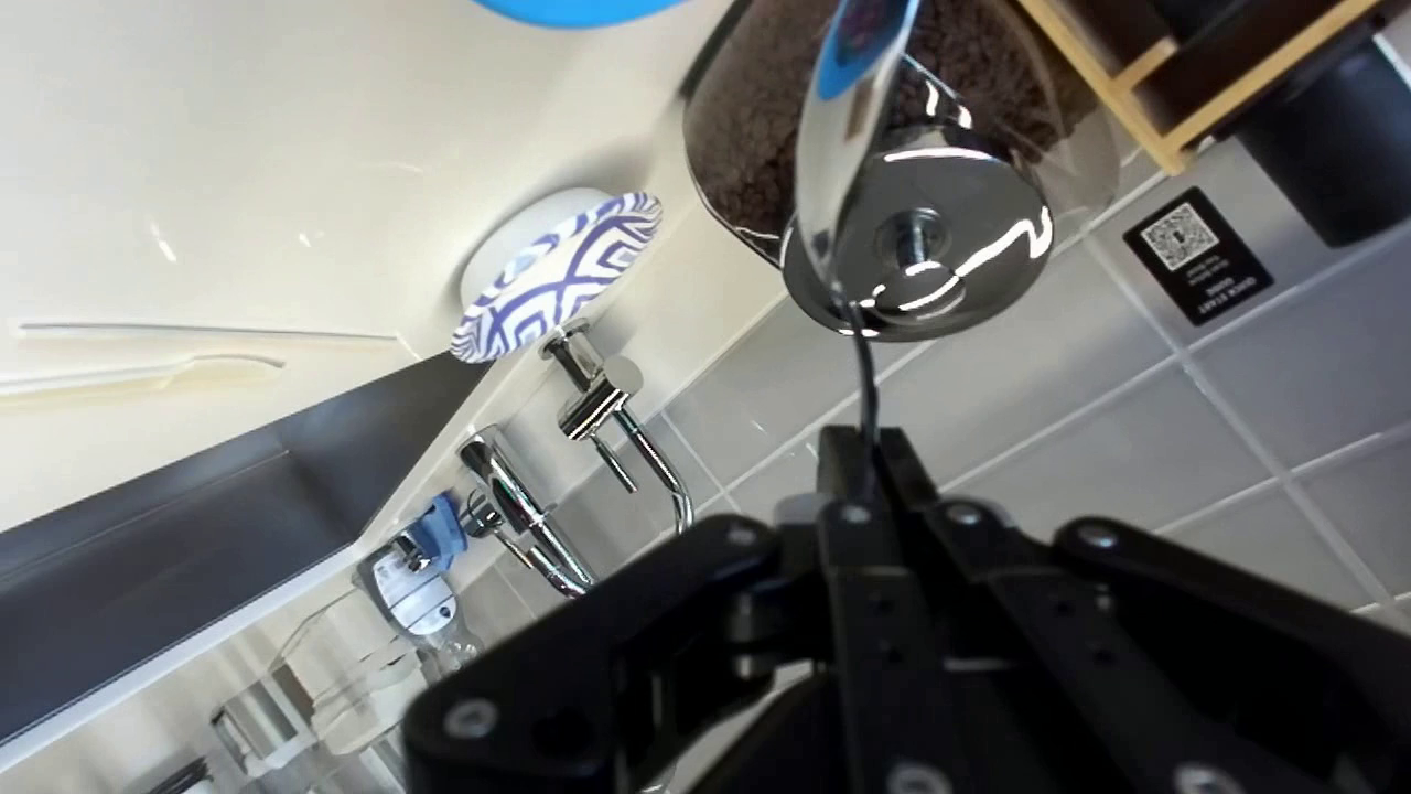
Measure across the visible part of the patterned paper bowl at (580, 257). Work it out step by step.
Real span ≈ 14.6 cm
Opposite edges: (452, 344), (660, 208)
Span in pixels = sqrt((660 - 452)^2 + (344 - 208)^2) = 249 px
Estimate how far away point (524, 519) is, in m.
0.86
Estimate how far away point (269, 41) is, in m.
0.23
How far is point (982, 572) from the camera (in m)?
0.11
